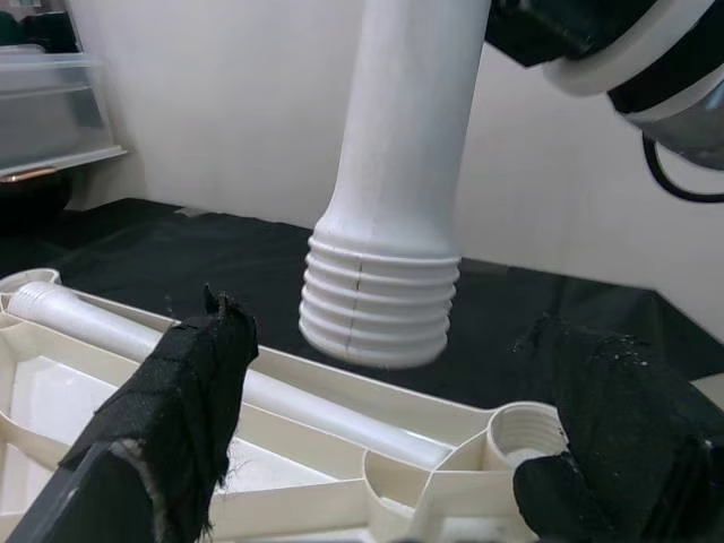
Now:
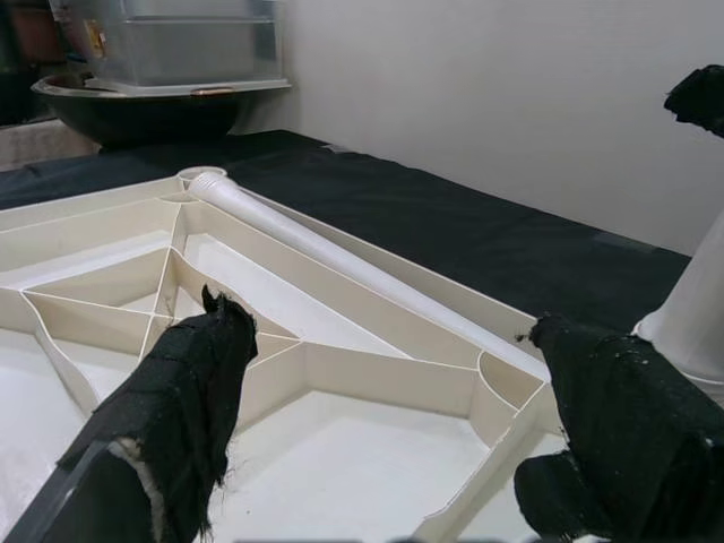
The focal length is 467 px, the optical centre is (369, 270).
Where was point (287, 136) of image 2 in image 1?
[134, 205]
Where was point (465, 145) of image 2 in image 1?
[322, 193]
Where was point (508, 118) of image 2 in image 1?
hidden
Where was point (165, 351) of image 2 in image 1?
on the gripper
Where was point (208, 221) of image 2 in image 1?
[41, 342]
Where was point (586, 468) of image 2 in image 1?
on the gripper
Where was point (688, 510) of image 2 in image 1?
on the gripper
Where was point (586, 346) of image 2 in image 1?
on the gripper
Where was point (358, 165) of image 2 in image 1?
[216, 229]
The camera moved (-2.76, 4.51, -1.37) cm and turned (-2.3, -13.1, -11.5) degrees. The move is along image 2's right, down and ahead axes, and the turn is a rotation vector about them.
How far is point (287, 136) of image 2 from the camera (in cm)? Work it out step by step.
Same point in image 1: (134, 205)
Lens distortion: small
Without the rotation = (134, 205) rotated by (2.3, 13.1, 11.5) degrees = (272, 159)
Disparity in y = 159 − 136 = 23 px
Pixels from centre = 159 − 270 = -111 px
Depth = (focal length × move down − pixels from centre × move ahead) ÷ disparity = (467 × 4.51 − (-111) × (-1.37)) ÷ 23 = (2106.17 − 152.07) ÷ 23 = 1954.1 ÷ 23 = 85.0 cm
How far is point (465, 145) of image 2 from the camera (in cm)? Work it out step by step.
Same point in image 1: (322, 193)
Lens distortion: small
Without the rotation = (322, 193) rotated by (2.3, 13.1, 11.5) degrees = (447, 176)
Disparity in y = 176 − 145 = 31 px
Pixels from centre = 176 − 270 = -94 px
Depth = (focal length × move down − pixels from centre × move ahead) ÷ disparity = (467 × 4.51 − (-94) × (-1.37)) ÷ 31 = (2106.17 − 128.78) ÷ 31 = 1977.39 ÷ 31 = 63.8 cm
